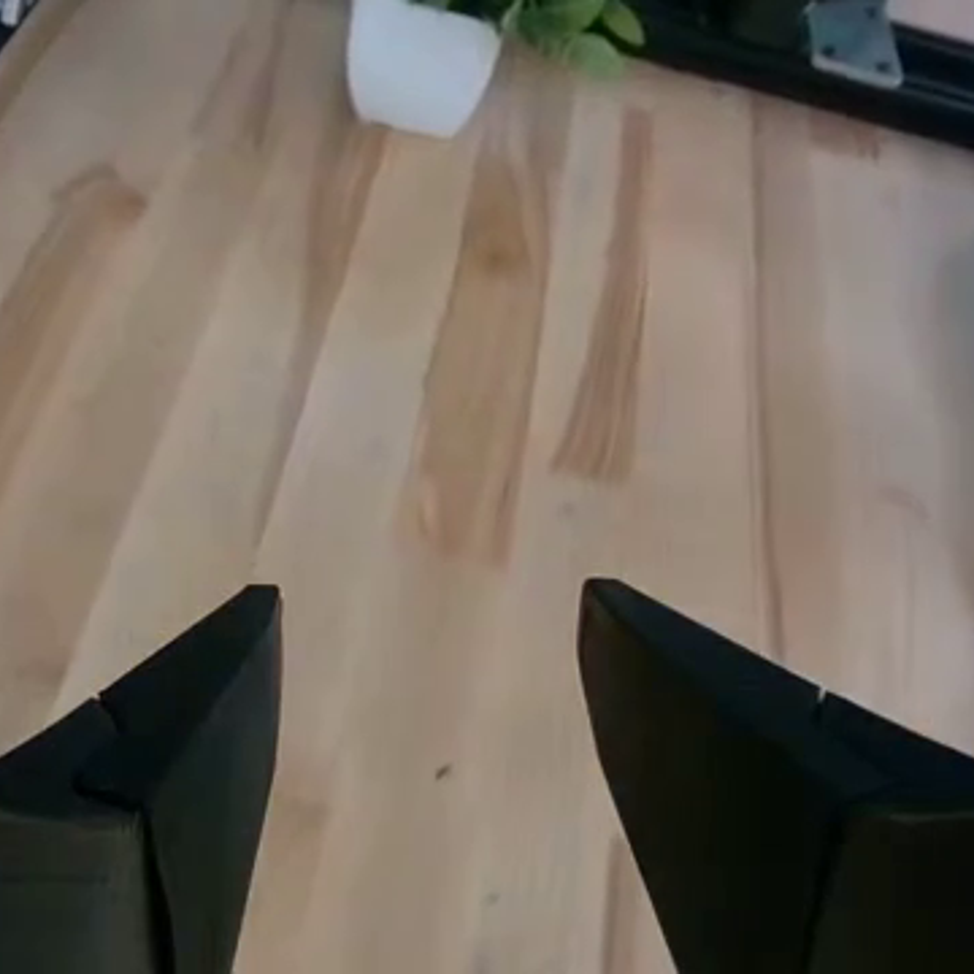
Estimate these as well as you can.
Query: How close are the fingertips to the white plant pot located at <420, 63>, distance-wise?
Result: Measured at the fingertips, my distance to the white plant pot located at <420, 63> is 13.7 inches.
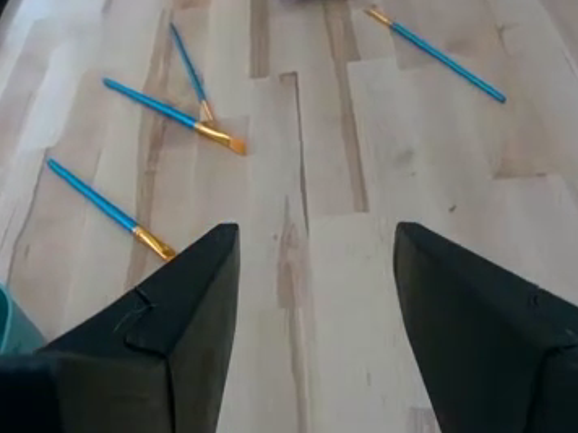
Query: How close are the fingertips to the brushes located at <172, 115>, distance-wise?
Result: Measured at the fingertips, my distance to the brushes located at <172, 115> is 14.6 inches.
